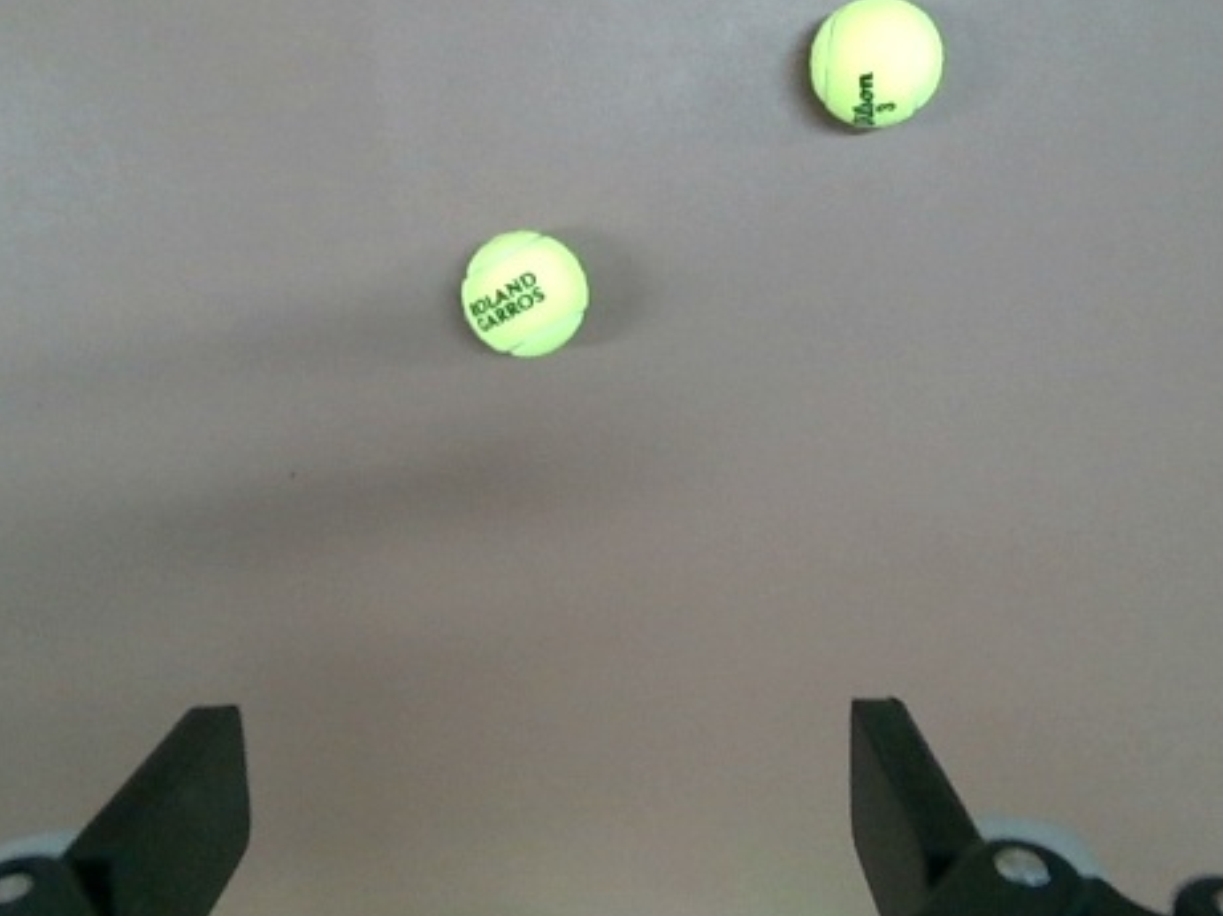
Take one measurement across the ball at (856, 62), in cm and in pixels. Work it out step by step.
Real size ≈ 6.6 cm
Edge pixels: (810, 62), (940, 62)
Size in the image = 940 − 810 = 130 px
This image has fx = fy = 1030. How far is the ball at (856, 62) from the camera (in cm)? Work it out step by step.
Distance = focal length × real size ÷ size in the image = 1030 × 6.6 ÷ 130 = 52.3 cm
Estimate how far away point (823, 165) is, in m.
0.588
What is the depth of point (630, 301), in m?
0.603
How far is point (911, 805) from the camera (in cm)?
11.8
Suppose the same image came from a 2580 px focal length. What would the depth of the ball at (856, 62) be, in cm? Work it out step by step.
Distance = focal length × real size ÷ size in the image = 2580 × 6.6 ÷ 130 = 131.0 cm
